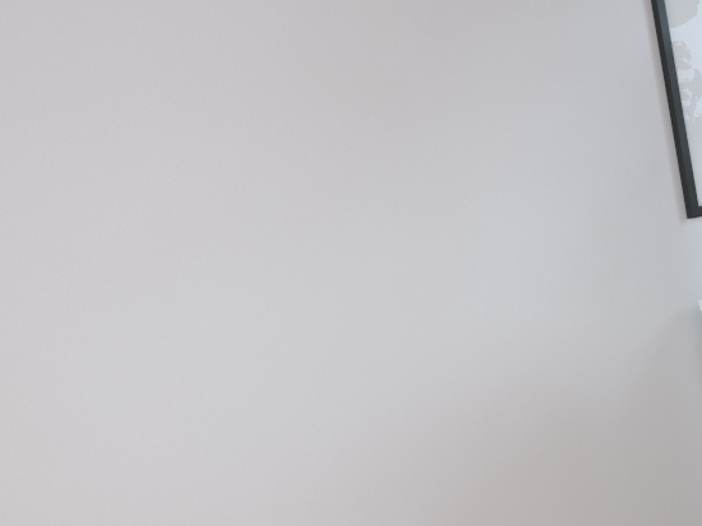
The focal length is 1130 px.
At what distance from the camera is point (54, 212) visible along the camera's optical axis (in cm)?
171

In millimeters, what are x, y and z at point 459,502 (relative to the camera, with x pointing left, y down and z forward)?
(-193, 421, 2024)

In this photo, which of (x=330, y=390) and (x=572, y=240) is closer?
(x=330, y=390)

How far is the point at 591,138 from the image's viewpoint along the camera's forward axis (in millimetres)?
2180

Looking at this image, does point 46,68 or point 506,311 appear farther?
point 506,311

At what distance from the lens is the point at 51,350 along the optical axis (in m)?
1.71

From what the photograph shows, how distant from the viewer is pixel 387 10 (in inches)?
78.0

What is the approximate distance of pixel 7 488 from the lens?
5.51 ft

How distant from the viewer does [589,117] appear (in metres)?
2.18

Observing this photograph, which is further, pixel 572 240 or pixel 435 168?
pixel 572 240

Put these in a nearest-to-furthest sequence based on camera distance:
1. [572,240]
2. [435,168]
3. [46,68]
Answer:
[46,68], [435,168], [572,240]

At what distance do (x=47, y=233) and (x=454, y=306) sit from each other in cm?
72

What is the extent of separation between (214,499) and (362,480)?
0.86 feet

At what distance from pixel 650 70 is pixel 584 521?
90 cm

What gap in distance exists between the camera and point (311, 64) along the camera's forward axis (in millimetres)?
1911

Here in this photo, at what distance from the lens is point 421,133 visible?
2006 millimetres

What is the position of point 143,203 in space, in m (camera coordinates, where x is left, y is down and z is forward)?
(0.32, -0.09, 1.78)

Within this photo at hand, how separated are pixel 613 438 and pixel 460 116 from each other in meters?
0.69

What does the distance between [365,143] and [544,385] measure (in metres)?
0.57

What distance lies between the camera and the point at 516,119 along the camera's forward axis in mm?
2101

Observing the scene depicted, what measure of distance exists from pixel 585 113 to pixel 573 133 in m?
0.05

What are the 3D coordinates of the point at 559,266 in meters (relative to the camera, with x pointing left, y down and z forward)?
(-0.40, 0.01, 2.14)

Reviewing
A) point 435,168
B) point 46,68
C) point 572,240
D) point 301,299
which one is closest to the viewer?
point 46,68
